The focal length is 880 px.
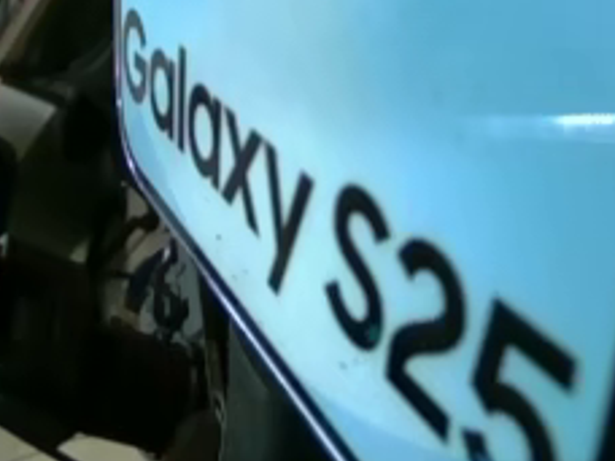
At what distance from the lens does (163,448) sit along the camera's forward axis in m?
0.483

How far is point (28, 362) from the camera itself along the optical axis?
1.381 ft

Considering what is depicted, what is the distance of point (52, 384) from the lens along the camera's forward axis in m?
0.431

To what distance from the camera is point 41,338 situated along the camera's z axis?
17.01 inches

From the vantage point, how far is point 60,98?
2454 mm

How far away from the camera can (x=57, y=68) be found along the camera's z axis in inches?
83.12

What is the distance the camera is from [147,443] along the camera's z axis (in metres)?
0.478
